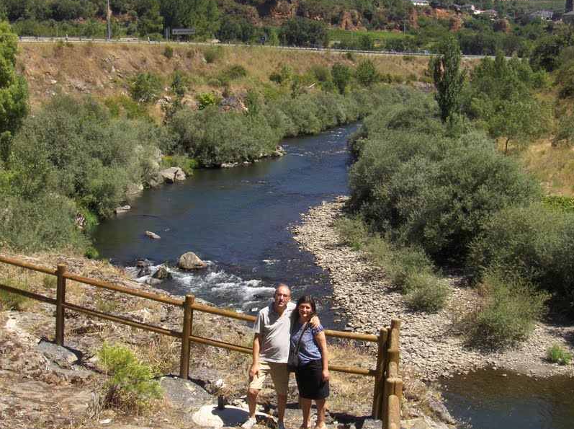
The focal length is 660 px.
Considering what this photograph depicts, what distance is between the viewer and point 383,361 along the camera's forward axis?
24.2 ft

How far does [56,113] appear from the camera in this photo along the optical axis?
35058 millimetres

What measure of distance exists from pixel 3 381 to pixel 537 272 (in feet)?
58.6

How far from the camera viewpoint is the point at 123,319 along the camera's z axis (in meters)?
9.06

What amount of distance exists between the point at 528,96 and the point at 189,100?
91.0 ft

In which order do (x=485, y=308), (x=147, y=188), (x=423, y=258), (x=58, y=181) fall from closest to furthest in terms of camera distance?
(x=485, y=308) → (x=423, y=258) → (x=58, y=181) → (x=147, y=188)

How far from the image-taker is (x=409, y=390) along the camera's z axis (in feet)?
33.2

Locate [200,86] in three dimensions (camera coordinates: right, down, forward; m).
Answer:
(-7.95, -11.72, 61.01)

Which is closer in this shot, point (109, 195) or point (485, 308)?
point (485, 308)

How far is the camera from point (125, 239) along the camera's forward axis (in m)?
28.5

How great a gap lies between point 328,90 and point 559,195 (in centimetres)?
4975

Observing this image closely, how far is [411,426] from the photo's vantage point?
8.48m

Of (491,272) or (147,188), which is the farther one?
(147,188)

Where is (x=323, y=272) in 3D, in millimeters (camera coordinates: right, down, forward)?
(1396, 2220, 25154)

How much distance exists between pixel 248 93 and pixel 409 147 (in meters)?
31.7

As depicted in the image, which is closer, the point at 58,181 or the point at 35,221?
the point at 35,221

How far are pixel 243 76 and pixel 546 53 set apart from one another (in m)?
28.8

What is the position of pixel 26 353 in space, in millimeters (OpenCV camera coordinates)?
(-3450, 1839, 8660)

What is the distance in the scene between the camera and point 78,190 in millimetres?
32336

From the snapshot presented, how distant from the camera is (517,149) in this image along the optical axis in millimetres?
38044

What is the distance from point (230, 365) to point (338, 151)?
143 feet

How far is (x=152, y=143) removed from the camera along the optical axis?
4432cm

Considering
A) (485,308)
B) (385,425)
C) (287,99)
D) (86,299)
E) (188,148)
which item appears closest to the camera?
(385,425)
